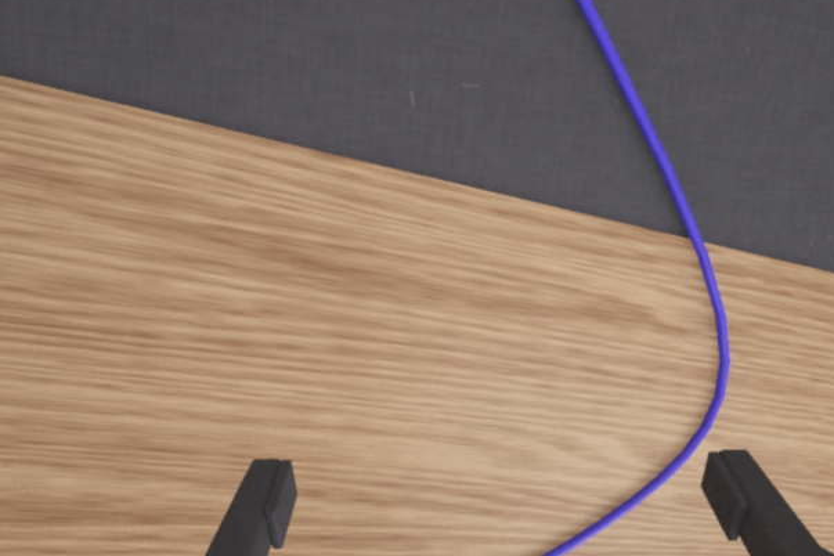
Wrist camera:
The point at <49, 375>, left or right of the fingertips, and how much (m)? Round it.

0.15m left.

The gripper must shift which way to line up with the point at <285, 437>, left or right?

Left.

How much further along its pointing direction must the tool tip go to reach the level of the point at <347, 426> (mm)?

90mm.

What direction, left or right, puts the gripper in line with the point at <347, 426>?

Left.

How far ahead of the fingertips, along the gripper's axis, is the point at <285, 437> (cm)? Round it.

8cm.

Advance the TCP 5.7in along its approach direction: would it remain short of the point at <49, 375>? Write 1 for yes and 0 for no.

0

